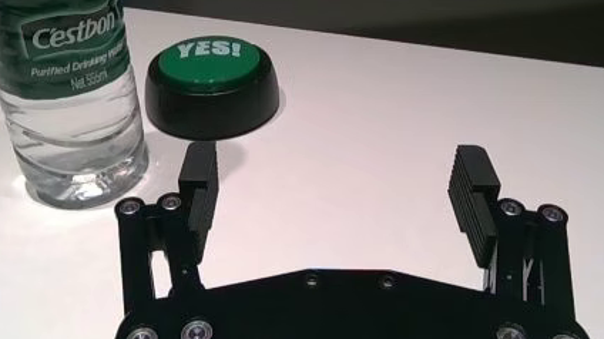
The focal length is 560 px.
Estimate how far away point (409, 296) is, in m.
0.107
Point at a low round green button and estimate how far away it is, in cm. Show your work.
Position in the image: (211, 84)
Edges: (146, 88), (278, 88)
Apparent size = 278 − 146 = 132 px
Physical size ≈ 7.8 cm
Depth = focal length × physical size ÷ apparent size = 560 × 7.8 ÷ 132 = 33.1 cm
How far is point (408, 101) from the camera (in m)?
0.357
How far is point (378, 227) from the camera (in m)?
0.266
